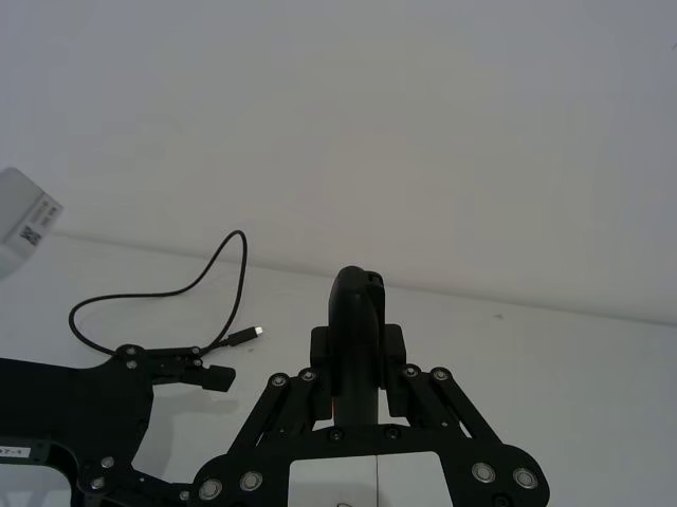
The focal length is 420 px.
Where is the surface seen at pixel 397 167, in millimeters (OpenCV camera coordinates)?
(68, -104, 500)

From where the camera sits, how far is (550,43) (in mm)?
415

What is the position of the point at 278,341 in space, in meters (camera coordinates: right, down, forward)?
(-0.067, 0.096, 0.451)

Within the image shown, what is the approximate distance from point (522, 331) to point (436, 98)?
0.285 m

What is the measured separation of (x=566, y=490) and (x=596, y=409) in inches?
4.13

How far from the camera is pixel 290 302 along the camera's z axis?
505 mm

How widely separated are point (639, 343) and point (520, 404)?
0.195 metres

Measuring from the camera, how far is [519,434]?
0.366 metres

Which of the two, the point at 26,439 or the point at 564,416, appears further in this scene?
the point at 564,416

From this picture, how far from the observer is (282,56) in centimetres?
46.0

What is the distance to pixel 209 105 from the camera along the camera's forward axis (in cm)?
50.1

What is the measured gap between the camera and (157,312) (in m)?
0.478

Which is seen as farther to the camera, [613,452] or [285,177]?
[285,177]

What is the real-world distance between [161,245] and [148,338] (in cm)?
20.5

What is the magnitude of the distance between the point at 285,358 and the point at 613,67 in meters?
0.448

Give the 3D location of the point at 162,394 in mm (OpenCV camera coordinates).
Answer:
(-166, 131, 384)

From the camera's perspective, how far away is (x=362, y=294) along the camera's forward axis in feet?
0.501

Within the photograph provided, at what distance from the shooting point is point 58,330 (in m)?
0.445

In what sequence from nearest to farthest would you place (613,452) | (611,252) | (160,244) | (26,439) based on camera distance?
(26,439) → (613,452) → (611,252) → (160,244)

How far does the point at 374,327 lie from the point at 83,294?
0.474m

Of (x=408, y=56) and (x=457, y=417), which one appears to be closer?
(x=457, y=417)

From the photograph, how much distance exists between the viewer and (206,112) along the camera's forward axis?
506 mm

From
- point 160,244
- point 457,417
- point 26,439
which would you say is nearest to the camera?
point 457,417
